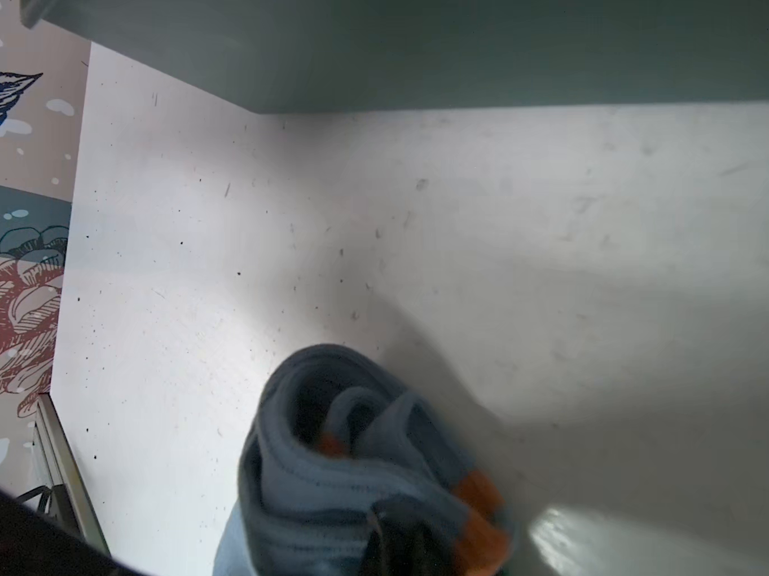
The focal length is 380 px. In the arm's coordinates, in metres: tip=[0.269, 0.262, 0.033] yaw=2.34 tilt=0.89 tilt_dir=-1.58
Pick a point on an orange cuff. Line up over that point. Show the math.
Orange cuff: at (484, 525)
Where the gripper would land: (444, 522)
Offset right in the image ≈ 0.020 m
Offset up in the image ≈ 0.007 m
Image right, in the arm's axes = (cos(yaw), sin(yaw)) = (cos(2.34), sin(2.34)) = (-0.696, 0.718)
Image up, in the arm's axes = (-sin(yaw), cos(yaw)) = (-0.718, -0.696)
Move = offset right × image right + offset up × image up = 0.020 × (-0.696, 0.718) + 0.007 × (-0.718, -0.696) = (-0.019, 0.009) m
Goal = tip + move = (0.269, 0.262) + (-0.019, 0.009) = (0.250, 0.271) m
Distance to move = √((-0.019)² + 0.009²) = 0.021 m
Lined up before the move (within 0.02 m)? 0.021 ≥ 0.02, so no
